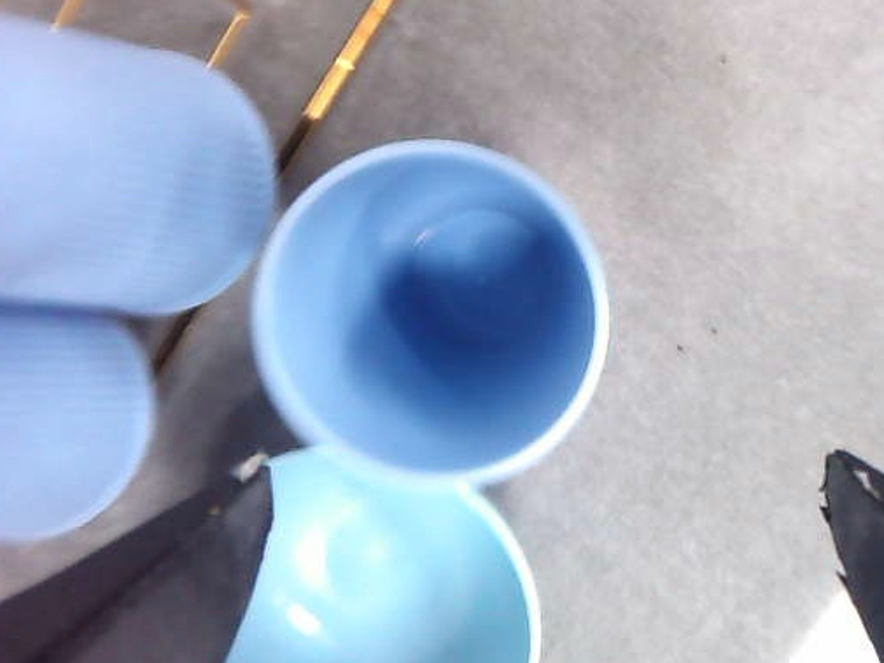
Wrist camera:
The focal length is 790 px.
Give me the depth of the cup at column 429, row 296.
293 mm
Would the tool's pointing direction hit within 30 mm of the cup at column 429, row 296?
no
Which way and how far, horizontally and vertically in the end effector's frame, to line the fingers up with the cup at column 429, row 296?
46 mm to the left; 34 mm down
